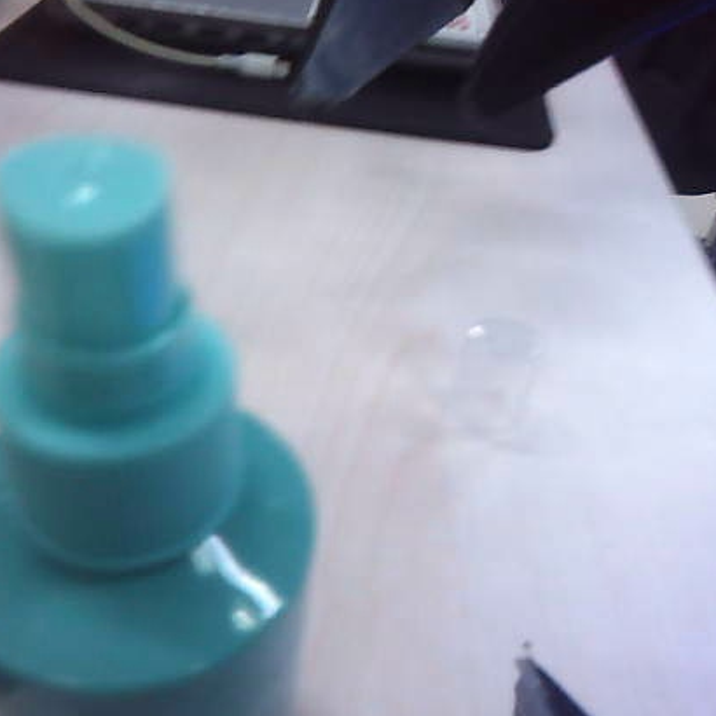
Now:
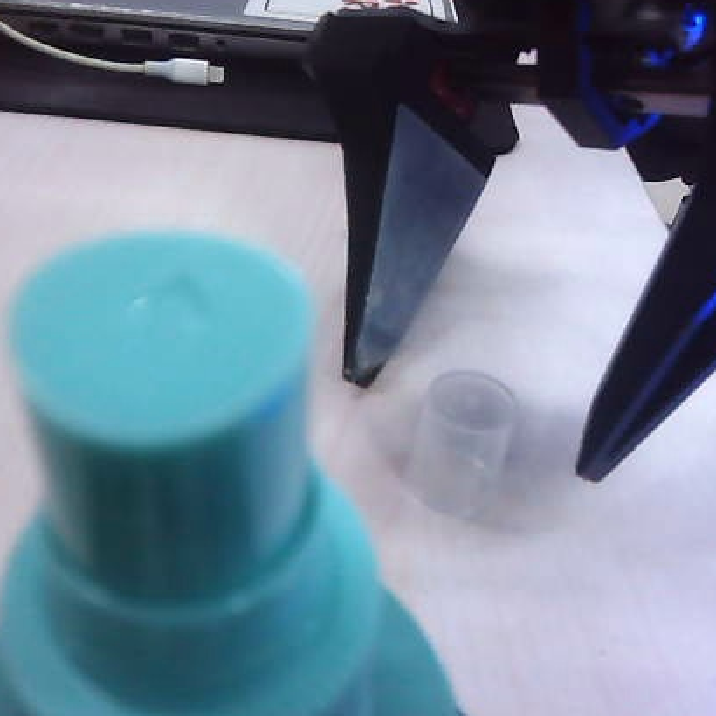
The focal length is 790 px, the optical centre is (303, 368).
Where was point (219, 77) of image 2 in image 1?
[285, 71]
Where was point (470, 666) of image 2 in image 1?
[494, 549]
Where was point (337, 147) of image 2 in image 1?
[391, 135]
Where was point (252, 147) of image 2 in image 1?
[313, 133]
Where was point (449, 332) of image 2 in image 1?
[486, 296]
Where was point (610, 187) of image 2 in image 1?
[637, 181]
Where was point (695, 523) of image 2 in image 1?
[692, 456]
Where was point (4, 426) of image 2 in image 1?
hidden
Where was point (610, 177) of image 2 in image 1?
[637, 172]
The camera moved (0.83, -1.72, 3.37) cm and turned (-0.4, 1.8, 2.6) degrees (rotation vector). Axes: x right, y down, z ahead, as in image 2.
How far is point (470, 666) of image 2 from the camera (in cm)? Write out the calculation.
Match in image 1: (494, 549)
Lens distortion: small
Without the rotation = (494, 549) rotated by (0.4, -1.8, -2.6) degrees = (475, 534)
Disparity in y = 534 - 666 = -132 px
Pixels from centre = 534 - 368 = 166 px
Depth = (focal length × move down - pixels from centre × move ahead) / disparity = (790 × (-1.72) - 166 × 3.37) / (-132) = (-1358.8 - 559.42) / (-132) = -1918.22 / (-132) = 14.5 cm
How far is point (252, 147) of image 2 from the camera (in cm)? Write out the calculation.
Match in image 1: (313, 133)
Lens distortion: small
Without the rotation = (313, 133) rotated by (0.4, -1.8, -2.6) degrees = (277, 127)
Disparity in x = 277 - 252 = 25 px
Pixels from centre = 277 - 303 = -26 px
Depth = (focal length × move right - pixels from centre × move ahead) / disparity = (790 × 0.83 - (-26) × 3.37) / 25 = (655.7 - (-87.62)) / 25 = 743.32 / 25 = 29.7 cm
